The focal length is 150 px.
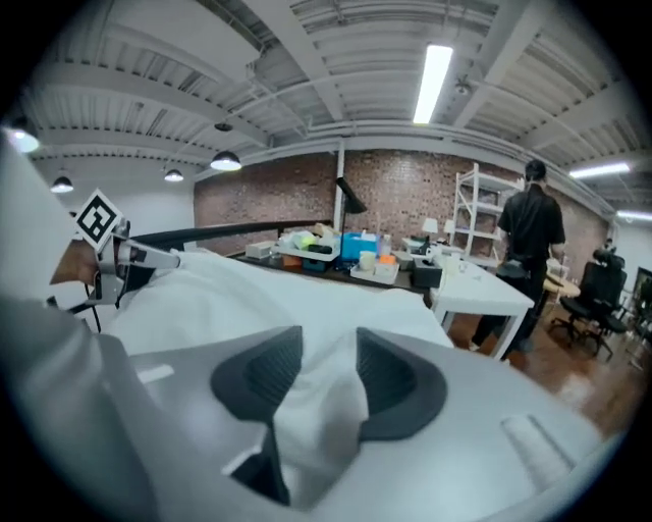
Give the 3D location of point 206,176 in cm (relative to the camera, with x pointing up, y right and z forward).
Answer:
(264.1, -417.2, 411.2)

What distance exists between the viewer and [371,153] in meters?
2.495

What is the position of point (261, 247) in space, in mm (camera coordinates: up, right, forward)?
(47, -461, 1009)

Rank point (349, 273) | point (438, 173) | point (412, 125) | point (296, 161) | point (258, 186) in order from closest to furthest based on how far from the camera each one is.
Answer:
point (349, 273)
point (412, 125)
point (438, 173)
point (296, 161)
point (258, 186)

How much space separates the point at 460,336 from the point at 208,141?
6.011 meters

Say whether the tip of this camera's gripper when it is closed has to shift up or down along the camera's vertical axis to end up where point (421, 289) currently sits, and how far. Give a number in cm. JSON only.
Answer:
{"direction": "down", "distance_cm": 10.9}

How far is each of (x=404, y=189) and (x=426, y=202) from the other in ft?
1.452

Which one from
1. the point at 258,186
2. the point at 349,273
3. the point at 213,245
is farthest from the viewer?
the point at 213,245

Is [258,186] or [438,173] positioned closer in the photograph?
[438,173]

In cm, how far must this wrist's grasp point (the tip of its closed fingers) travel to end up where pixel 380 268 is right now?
67.3

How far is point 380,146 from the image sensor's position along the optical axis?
7.811 feet

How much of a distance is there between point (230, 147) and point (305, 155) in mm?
2406

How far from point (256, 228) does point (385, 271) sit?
1062 millimetres

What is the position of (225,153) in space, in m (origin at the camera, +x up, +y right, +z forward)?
(1.599, -1.629, 1.913)

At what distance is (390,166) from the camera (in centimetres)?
243.3

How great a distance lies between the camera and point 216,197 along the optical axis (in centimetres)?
410.3

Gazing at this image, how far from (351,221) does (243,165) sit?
329.9 cm

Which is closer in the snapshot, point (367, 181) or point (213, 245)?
point (367, 181)

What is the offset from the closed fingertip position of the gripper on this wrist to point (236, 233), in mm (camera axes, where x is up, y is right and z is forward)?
(203, -676, 939)

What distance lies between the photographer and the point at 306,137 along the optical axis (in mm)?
2475

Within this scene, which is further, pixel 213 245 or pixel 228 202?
pixel 213 245

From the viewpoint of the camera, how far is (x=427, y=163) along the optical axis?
219.7 centimetres

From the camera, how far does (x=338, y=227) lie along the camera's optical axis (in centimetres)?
286.3

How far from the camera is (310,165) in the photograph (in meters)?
2.941

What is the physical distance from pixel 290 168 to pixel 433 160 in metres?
2.850

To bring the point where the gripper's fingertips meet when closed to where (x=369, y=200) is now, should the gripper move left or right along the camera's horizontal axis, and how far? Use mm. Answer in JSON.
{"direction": "right", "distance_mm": 761}

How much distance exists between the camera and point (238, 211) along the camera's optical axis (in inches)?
151.11
